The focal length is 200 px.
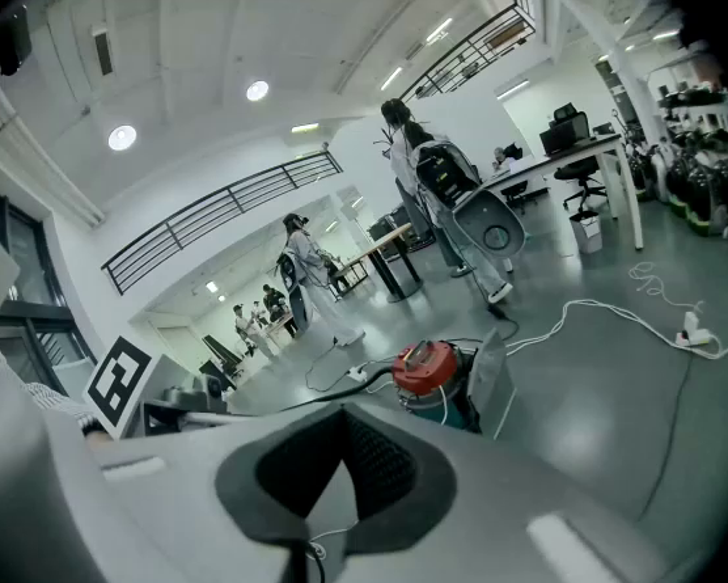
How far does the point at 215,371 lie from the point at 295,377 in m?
3.165

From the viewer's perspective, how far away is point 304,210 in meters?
4.602

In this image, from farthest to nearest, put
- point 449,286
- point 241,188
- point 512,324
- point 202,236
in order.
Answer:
1. point 241,188
2. point 202,236
3. point 449,286
4. point 512,324

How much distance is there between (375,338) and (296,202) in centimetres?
385.6

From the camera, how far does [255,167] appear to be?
3942 millimetres

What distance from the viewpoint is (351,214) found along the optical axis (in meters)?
4.498

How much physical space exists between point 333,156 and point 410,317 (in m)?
5.199

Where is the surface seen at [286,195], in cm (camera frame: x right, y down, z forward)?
(-176.7, -226.1, 418.1)

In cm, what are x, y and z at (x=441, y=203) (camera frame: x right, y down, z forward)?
(50.8, -56.9, 121.0)

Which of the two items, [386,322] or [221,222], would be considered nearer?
[386,322]

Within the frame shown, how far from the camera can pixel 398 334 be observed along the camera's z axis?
5.884 feet

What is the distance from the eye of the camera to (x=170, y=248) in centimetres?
278.1

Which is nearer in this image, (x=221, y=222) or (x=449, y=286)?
(x=449, y=286)

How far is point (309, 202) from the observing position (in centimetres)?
447.0

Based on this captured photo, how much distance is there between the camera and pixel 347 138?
4378 mm

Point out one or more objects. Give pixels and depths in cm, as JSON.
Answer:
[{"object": "vacuum cleaner", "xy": [430, 364], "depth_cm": 63.9}]

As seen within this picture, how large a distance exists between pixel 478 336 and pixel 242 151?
5.802 m

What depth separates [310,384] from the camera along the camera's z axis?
6.033 ft
